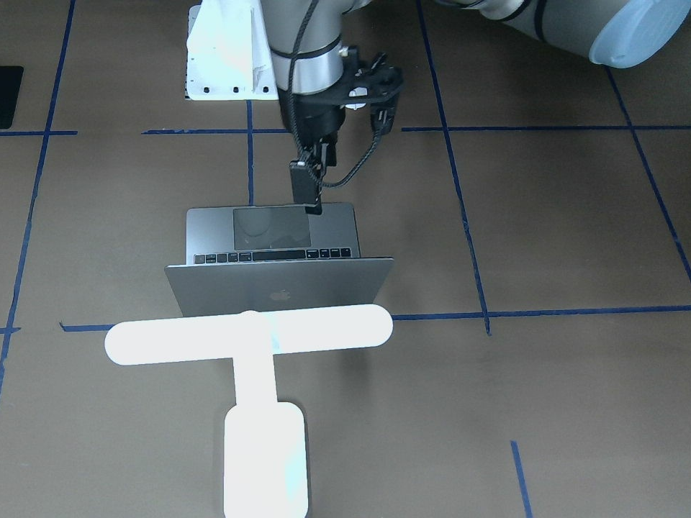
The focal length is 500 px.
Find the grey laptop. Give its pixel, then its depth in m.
(249, 257), 0.875 m
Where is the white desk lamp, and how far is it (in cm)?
(265, 462), 42.7 cm
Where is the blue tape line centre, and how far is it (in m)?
(250, 162), 0.965 m
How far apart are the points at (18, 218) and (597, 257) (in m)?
1.061
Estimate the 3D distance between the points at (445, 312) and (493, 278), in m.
0.115
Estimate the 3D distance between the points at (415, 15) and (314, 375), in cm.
87.1
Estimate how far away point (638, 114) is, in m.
1.066
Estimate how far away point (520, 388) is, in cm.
81.0
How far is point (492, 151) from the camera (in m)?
1.008
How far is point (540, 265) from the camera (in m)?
0.902
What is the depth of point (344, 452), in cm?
75.7
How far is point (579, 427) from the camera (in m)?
0.784
